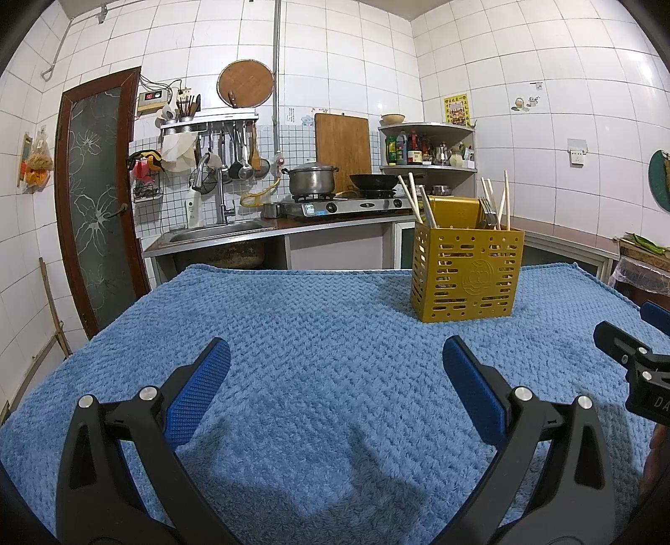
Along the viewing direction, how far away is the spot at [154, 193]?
3.6 ft

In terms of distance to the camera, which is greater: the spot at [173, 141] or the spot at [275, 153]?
the spot at [275, 153]

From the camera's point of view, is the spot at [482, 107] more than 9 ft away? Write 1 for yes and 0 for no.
0

